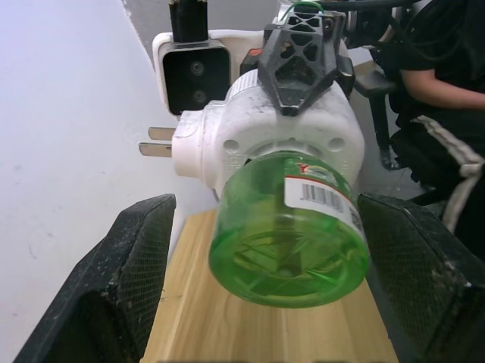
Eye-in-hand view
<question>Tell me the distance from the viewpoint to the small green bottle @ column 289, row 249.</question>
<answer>That's 7.9 cm.</answer>
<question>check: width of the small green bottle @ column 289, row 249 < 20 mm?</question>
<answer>nope</answer>
